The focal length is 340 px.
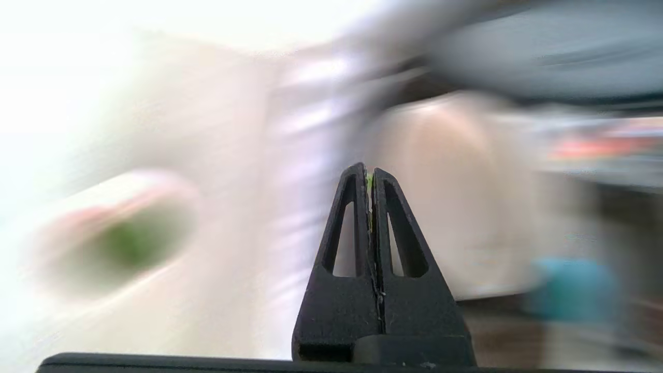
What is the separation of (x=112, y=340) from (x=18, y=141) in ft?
0.84

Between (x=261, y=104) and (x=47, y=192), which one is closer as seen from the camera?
(x=47, y=192)

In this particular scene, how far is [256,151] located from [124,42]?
241 mm

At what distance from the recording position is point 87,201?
40.1 cm

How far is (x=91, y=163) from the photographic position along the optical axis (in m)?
0.42

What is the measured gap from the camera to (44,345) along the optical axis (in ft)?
1.14

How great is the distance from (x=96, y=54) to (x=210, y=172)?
0.22 m

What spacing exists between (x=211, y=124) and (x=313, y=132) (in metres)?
0.15

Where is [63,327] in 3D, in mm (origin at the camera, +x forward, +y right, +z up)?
(357, -288, -145)

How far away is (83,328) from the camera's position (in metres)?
0.36

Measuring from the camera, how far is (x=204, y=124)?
0.49m

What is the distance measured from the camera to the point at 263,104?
534 millimetres

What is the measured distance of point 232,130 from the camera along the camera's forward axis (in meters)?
0.50

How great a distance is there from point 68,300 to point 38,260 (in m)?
0.06

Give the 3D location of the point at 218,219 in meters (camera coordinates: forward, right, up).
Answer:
(0.455, -0.155, -0.039)

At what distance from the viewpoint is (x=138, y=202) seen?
0.42 m

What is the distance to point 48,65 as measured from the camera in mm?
431

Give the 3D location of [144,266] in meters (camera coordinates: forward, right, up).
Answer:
(0.403, -0.227, -0.090)

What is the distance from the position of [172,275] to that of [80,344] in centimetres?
11.0

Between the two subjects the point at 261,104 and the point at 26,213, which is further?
the point at 261,104
